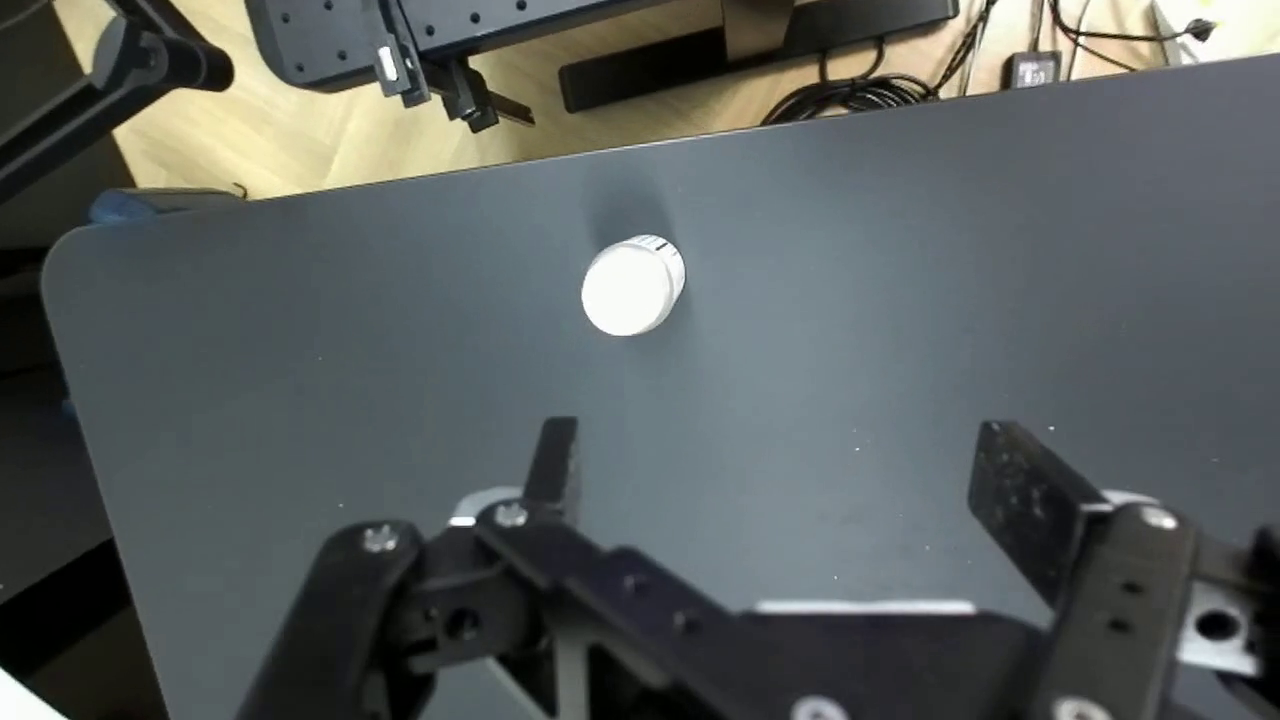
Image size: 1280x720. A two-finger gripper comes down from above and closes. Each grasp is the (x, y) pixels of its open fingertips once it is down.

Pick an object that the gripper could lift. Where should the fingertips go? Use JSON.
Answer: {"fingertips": [[594, 237], [673, 334]]}

